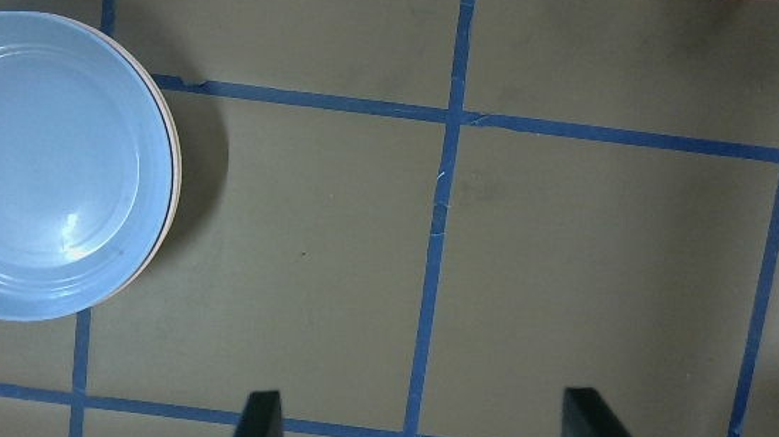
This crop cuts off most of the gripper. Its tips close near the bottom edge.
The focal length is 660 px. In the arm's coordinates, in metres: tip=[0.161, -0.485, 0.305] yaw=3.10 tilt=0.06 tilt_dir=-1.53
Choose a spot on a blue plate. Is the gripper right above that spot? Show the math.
Blue plate: pixel (46, 169)
Spot straight below the gripper: (392, 241)
Gap right in the picture ≈ -0.241 m
Gap up in the picture ≈ 0.058 m
Picture right, in the arm's axes = (cos(yaw), sin(yaw)) = (cos(3.10), sin(3.10)) = (-0.999, 0.042)
Picture up, in the arm's axes = (-sin(yaw), cos(yaw)) = (-0.042, -0.999)
Move = gap right · picture right + gap up · picture up = -0.241 · (-0.999, 0.042) + 0.058 · (-0.042, -0.999) = (0.238, -0.068) m
Goal = tip + move = (0.161, -0.485) + (0.238, -0.068) = (0.399, -0.553) m
Length of the move = √(0.238² + (-0.068)²) = 0.248 m
Lined up (within 0.02 m)? 0.248 ≥ 0.02, so no
